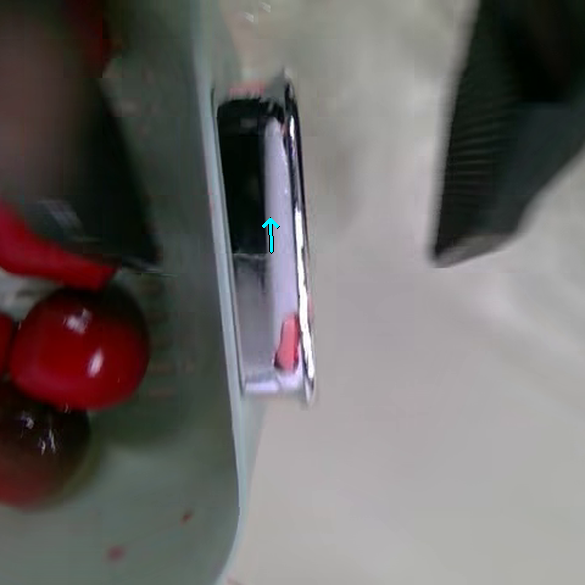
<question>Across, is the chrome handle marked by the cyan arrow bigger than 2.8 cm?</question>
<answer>Nope.</answer>
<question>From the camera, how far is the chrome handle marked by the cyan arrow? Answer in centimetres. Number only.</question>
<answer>7.6</answer>
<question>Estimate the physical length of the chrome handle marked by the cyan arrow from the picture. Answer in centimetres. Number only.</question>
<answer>4.9</answer>
